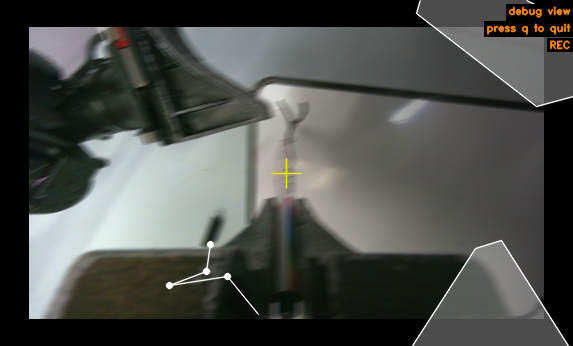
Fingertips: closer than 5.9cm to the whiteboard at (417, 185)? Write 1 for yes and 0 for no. 0
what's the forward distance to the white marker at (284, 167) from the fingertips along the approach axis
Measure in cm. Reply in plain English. Approximately 2.9cm.
